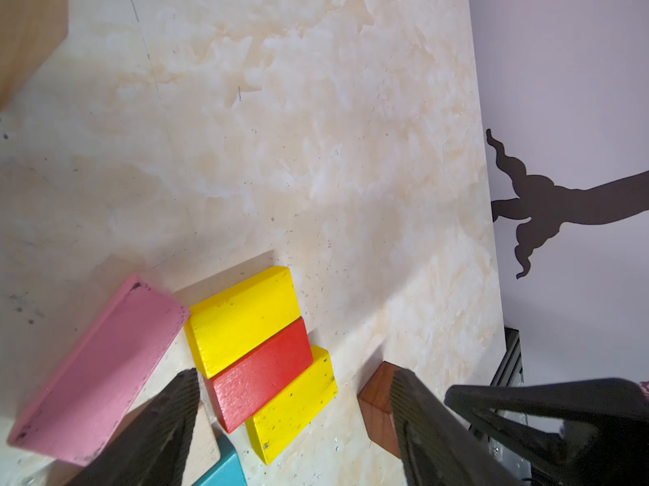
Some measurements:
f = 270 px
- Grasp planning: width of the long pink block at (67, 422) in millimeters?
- A grasp on the long pink block at (67, 422) requires a jaw opening of about 29 mm.
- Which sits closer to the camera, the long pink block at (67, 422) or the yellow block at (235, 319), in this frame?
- Weighing the long pink block at (67, 422) against the yellow block at (235, 319) for camera distance, the nearer is the long pink block.
